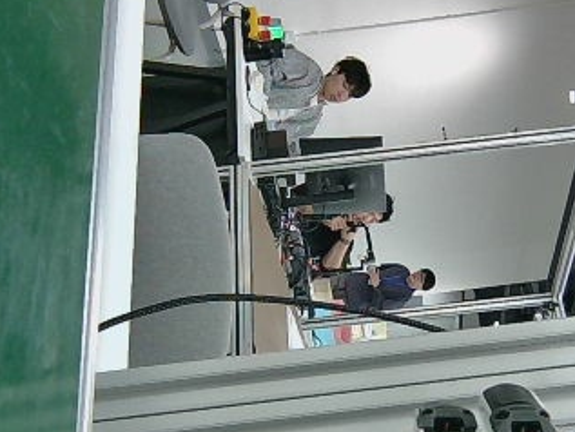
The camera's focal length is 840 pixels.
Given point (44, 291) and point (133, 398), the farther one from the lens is point (133, 398).
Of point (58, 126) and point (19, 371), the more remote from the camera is point (58, 126).
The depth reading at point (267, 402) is 47.8 centimetres.
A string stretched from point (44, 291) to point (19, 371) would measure 4.0 centimetres.
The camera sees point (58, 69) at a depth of 36.3 centimetres.
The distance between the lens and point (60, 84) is 36.3 centimetres.
